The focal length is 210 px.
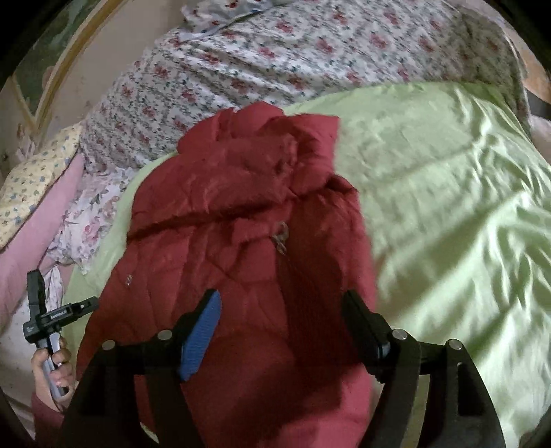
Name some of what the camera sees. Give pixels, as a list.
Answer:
- pink blanket (28, 241)
- yellowish pillow (31, 186)

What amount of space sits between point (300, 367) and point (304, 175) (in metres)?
0.229

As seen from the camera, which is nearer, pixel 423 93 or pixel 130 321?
pixel 130 321

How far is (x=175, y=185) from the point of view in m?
0.330

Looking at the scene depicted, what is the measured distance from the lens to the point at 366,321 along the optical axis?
0.081m

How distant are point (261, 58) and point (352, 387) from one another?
600 millimetres

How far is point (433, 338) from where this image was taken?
0.414 feet

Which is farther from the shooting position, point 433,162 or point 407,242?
point 433,162

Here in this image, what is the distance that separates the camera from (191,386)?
0.488ft

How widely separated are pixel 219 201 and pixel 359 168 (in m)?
0.213

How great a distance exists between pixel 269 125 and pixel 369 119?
19.9cm

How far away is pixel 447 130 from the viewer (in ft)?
0.870

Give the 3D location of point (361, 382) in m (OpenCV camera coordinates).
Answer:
(0.051, 0.092, 0.103)

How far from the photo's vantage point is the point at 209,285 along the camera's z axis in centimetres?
24.4

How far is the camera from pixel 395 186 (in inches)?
9.65

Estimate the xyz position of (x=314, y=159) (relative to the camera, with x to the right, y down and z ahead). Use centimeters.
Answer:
(5.0, -10.8, 28.3)

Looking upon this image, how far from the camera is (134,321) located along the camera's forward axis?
0.254 metres

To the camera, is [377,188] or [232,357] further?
[377,188]
